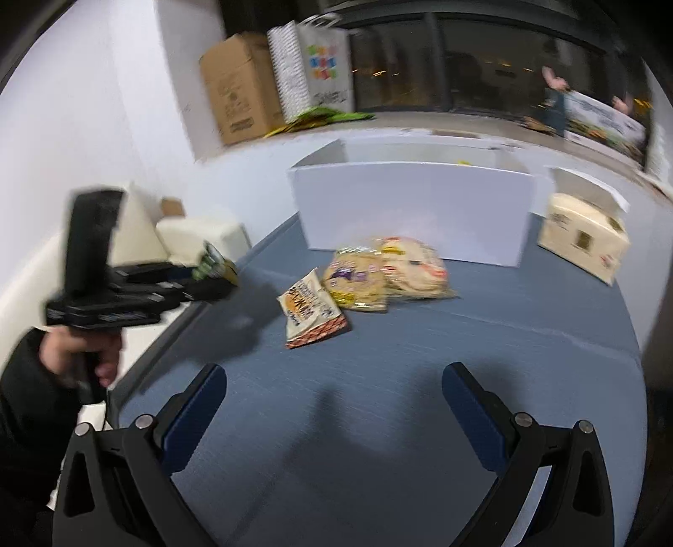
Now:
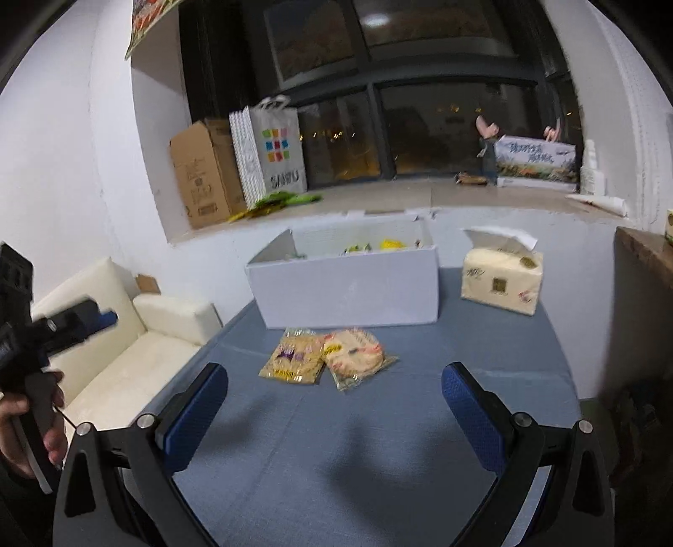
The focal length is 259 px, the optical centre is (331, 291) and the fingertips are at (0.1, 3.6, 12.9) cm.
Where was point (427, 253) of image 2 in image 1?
[523, 177]
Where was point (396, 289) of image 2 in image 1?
[481, 216]
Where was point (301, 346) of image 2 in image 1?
[363, 263]
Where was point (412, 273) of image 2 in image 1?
[501, 198]
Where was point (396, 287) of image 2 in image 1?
[480, 212]
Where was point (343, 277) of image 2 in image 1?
[413, 189]
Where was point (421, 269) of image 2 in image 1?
[513, 196]
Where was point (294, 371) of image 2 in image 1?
[355, 294]
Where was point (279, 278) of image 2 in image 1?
[332, 183]
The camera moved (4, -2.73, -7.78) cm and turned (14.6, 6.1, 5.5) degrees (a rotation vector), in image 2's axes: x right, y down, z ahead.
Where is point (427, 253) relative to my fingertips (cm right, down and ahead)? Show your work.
Match in image 1: (523, 177)
Lens distortion: too large to triangulate
Depth ≈ 31.3 cm
Right of the camera ≈ 12.3 cm
Down from the camera ≈ -4.8 cm
Offset = (right, down, depth) - fingertips = (12.3, -4.8, 31.3) - (0.1, 3.6, 12.9) = (12.2, -8.4, 18.4) cm
Between the fingers? no
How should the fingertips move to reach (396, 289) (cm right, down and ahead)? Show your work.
Match in image 1: (481, 216)
Lens distortion: too large to triangulate
Depth ≈ 34.9 cm
Right of the camera ≈ 9.0 cm
Down from the camera ≈ -0.2 cm
Offset = (right, down, depth) - fingertips = (9.0, -0.2, 34.9) - (0.1, 3.6, 12.9) = (8.9, -3.8, 22.0) cm
Between the fingers? no
